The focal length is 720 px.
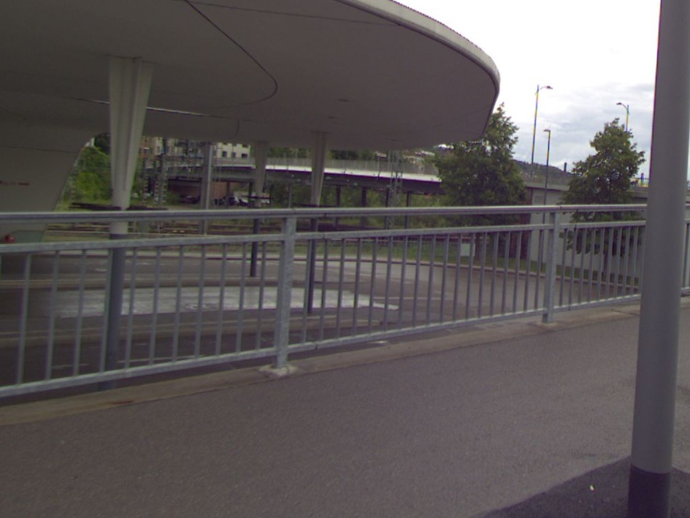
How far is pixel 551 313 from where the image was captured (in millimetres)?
32334

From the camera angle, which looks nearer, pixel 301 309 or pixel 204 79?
pixel 204 79

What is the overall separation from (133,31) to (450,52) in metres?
5.64

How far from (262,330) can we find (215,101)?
783 cm

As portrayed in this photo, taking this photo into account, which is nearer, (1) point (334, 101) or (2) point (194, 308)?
(1) point (334, 101)

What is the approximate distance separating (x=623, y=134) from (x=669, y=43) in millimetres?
49510

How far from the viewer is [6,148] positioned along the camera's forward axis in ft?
137

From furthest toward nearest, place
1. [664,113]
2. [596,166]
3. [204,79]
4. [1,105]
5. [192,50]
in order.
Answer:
[596,166] → [1,105] → [204,79] → [192,50] → [664,113]

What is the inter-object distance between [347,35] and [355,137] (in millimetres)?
18189

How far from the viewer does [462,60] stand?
14.3 m

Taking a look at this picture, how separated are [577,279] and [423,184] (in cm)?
2909

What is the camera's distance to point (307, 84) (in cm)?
1560

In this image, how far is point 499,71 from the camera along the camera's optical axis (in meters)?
16.5

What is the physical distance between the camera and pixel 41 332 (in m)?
22.5

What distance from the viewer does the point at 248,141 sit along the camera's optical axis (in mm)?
39499

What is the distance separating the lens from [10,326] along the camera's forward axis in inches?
909

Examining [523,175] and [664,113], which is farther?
[523,175]

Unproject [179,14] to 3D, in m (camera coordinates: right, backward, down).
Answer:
(-2.43, -11.18, -3.53)

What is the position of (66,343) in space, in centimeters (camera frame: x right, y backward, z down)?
(-758, -2217, 218)

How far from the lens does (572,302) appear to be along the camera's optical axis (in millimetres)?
35882

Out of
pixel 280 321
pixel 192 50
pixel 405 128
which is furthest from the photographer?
pixel 280 321

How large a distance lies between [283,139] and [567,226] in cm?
2908

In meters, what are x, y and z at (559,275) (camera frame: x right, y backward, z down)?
(14.94, -49.15, 1.14)
